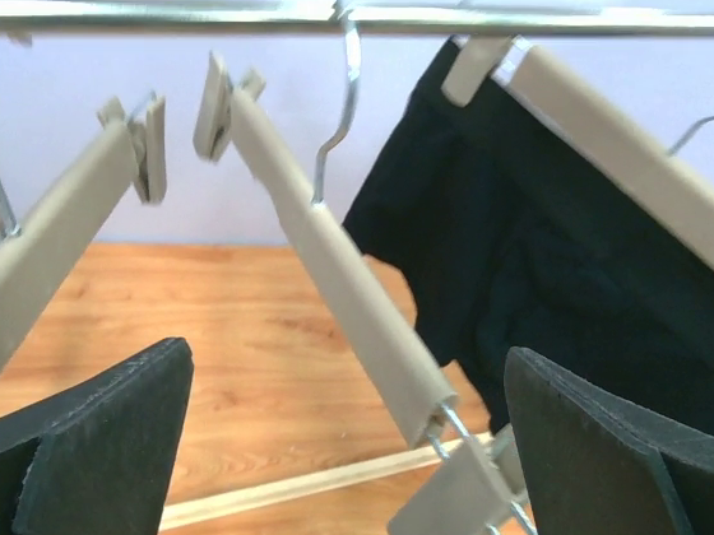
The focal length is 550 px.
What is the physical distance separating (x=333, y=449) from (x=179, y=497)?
0.592 feet

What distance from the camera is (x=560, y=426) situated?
108mm

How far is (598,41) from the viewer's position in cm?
61.7

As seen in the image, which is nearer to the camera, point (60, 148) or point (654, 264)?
point (654, 264)

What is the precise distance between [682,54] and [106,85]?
0.649 metres

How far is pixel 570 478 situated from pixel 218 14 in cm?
15.1

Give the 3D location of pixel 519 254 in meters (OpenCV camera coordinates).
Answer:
(0.111, -0.009, 0.380)

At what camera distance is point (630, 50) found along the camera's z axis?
63.2cm

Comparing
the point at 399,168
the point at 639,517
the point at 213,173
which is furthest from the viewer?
the point at 213,173

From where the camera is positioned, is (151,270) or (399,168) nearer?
(399,168)

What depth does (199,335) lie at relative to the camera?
27.85 inches

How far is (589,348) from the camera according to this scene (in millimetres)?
371

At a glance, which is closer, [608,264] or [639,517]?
[639,517]

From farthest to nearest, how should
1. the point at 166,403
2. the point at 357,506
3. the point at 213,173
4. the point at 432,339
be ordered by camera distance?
the point at 213,173, the point at 357,506, the point at 432,339, the point at 166,403

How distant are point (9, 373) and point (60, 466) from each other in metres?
0.664

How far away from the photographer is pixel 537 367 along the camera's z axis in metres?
0.124

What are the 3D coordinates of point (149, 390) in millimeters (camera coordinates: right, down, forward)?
(-45, 27, 118)

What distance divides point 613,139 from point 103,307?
0.632m

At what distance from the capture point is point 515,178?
0.351 metres

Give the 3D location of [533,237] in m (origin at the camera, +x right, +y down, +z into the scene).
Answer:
(0.117, -0.020, 0.370)

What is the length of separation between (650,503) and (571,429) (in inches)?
1.08

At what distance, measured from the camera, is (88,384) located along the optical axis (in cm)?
10.7

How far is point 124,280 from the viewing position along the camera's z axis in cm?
73.5
